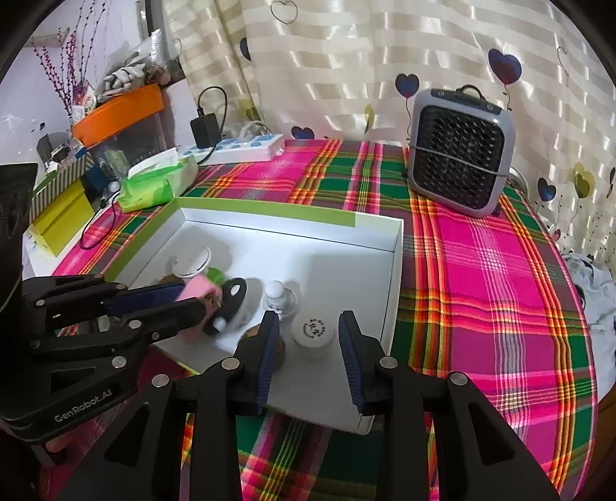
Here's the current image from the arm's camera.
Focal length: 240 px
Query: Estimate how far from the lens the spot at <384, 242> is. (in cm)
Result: Approx. 18.7 centimeters.
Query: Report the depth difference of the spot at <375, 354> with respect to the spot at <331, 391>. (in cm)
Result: Approx. -3.8 centimeters.
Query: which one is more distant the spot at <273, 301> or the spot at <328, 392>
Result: The spot at <273, 301>.
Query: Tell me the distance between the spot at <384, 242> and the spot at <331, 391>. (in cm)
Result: Approx. 12.2 centimeters.
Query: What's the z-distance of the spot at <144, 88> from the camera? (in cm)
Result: Approx. 33.0 centimeters.
